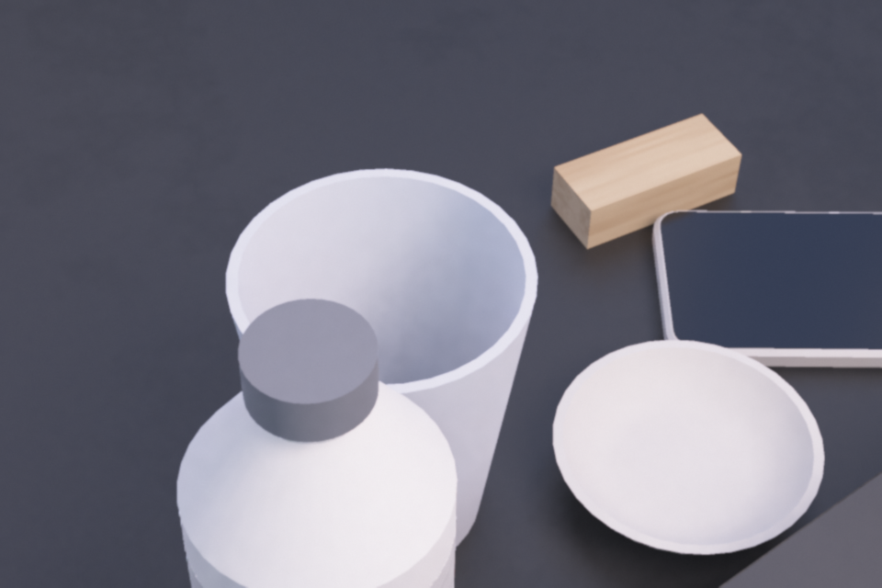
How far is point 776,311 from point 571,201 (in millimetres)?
83

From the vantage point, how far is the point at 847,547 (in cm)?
45.4

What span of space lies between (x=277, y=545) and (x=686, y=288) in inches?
9.61

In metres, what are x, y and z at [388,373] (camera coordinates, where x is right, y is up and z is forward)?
(-0.017, -0.025, 0.522)

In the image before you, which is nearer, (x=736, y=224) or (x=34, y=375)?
(x=34, y=375)

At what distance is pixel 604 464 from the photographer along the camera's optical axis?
523 mm

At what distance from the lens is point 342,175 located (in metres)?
0.474

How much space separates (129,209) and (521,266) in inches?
8.05

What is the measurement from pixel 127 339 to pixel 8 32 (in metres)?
0.180

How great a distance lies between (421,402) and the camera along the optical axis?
425mm

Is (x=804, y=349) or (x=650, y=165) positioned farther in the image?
(x=650, y=165)

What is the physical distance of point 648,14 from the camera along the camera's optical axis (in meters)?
0.688

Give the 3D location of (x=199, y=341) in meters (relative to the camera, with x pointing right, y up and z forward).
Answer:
(-0.082, -0.016, 0.562)

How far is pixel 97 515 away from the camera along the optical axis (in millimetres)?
512

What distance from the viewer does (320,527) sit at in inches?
14.33

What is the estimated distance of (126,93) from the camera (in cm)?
65.0

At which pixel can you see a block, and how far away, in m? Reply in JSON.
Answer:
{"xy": [644, 180], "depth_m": 0.591}

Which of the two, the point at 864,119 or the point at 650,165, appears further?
the point at 864,119
